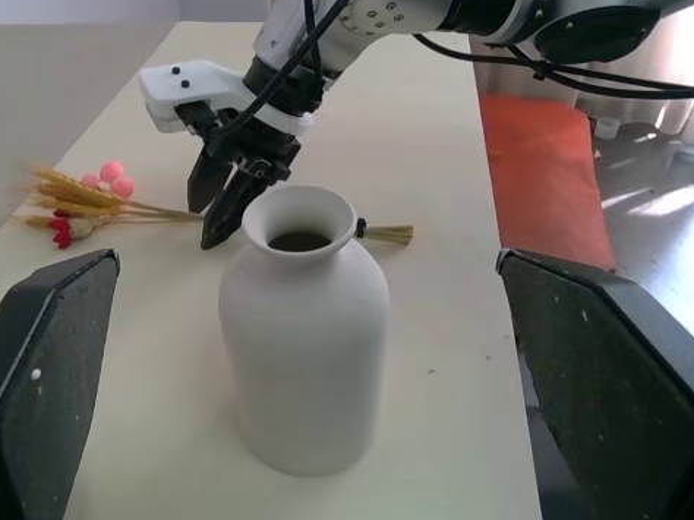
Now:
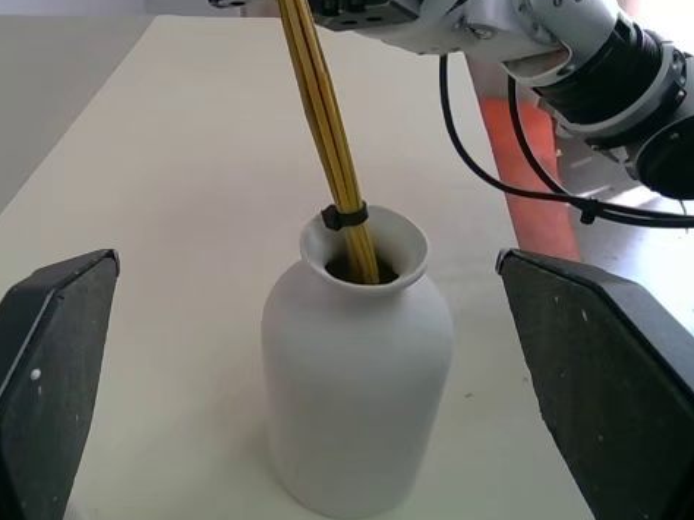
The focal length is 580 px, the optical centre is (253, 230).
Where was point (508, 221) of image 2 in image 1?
[493, 212]
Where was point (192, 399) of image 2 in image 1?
[177, 368]
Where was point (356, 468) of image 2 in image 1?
[306, 425]
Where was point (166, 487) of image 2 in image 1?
[146, 443]
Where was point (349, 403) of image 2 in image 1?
[290, 361]
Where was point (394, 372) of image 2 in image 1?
[329, 334]
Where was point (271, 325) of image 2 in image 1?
[225, 292]
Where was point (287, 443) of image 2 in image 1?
[246, 401]
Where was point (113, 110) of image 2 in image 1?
[131, 111]
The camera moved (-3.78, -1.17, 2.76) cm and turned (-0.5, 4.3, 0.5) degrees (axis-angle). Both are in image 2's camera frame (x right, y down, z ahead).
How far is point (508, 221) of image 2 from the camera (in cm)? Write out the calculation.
Match in image 1: (493, 212)
Lens distortion: small
Without the rotation = (493, 212) rotated by (0.5, -4.3, -0.5) degrees = (443, 206)
Parallax in x = 443 - 508 = -65 px
Pixels from centre = 443 - 253 = 190 px
Depth = (focal length * move right - pixels from centre * move ahead) / parallax = (580 * (-3.78) - 190 * 2.76) / (-65) = (-2192.4 - 524.4) / (-65) = -2716.8 / (-65) = 41.8 cm
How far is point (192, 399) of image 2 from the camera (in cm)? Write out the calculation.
Match in image 1: (177, 368)
Lens distortion: small
Without the rotation = (177, 368) rotated by (0.5, -4.3, -0.5) degrees = (134, 365)
Parallax in x = 134 - 192 = -58 px
Pixels from centre = 134 - 253 = -119 px
Depth = (focal length * move right - pixels from centre * move ahead) / parallax = (580 * (-3.78) - (-119) * 2.76) / (-58) = (-2192.4 - (-328.44)) / (-58) = -1863.96 / (-58) = 32.1 cm
